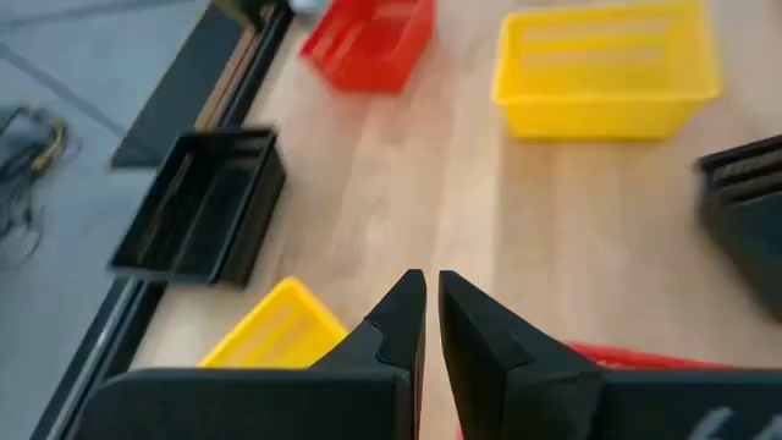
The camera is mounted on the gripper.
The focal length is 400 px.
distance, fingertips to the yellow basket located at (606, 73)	35.3 cm
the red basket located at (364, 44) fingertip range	44.7 cm
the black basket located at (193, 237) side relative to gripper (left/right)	left
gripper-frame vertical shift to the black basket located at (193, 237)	9.0 cm down
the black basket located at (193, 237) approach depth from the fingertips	26.2 cm
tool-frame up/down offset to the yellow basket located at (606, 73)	6.2 cm up
